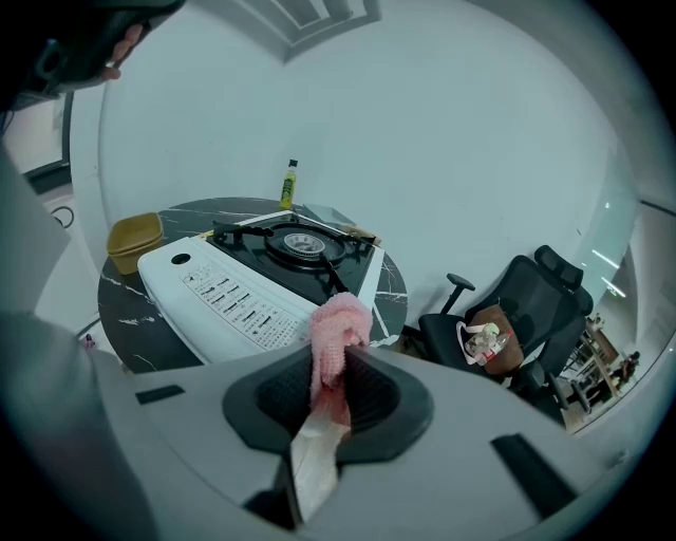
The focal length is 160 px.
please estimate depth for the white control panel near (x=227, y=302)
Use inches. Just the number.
4.8
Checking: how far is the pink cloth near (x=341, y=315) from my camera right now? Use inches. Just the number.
3.9
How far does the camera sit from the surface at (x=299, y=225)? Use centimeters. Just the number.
30.2
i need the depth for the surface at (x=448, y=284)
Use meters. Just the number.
0.935
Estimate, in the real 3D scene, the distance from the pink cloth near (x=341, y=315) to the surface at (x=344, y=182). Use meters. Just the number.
0.925
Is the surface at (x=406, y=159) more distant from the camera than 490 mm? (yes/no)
yes
